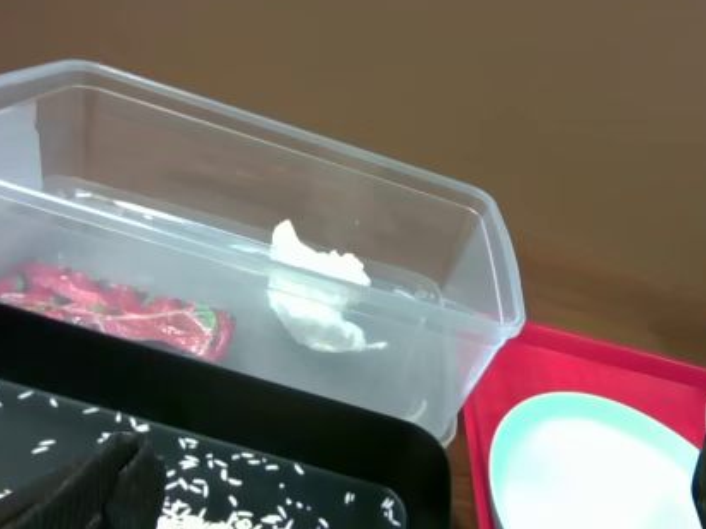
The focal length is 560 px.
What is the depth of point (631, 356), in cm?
48.4
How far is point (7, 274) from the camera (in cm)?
29.0
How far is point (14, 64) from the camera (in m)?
0.546
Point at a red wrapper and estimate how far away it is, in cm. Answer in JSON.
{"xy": [57, 291], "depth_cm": 30.6}
